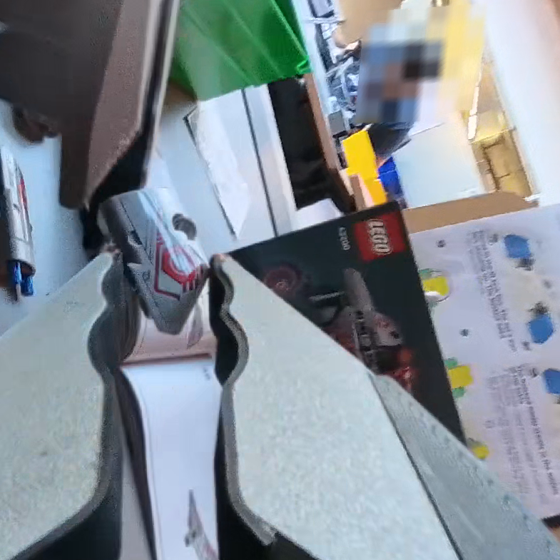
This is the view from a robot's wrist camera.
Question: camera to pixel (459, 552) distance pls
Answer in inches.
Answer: 3

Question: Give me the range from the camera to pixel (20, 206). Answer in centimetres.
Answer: 21

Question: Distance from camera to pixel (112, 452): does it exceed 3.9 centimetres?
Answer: yes

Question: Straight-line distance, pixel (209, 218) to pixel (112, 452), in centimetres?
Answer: 41

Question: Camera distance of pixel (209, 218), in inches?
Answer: 19

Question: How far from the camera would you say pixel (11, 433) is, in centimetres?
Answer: 8

